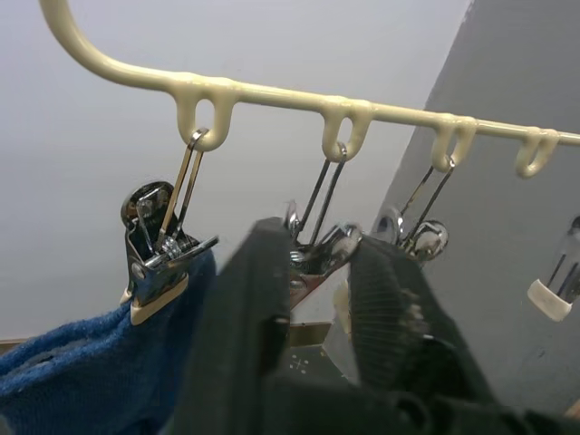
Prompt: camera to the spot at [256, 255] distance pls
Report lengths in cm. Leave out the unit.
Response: 8.0

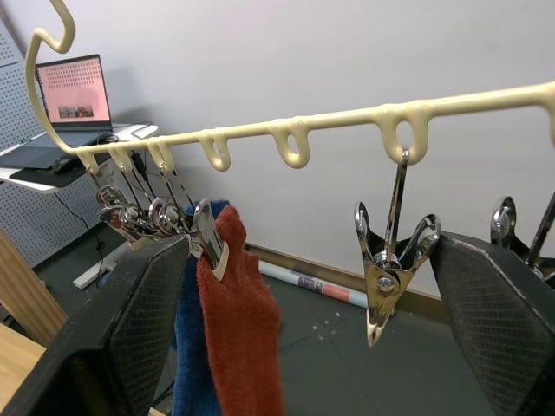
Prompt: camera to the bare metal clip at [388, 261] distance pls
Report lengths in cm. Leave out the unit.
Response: 11.3

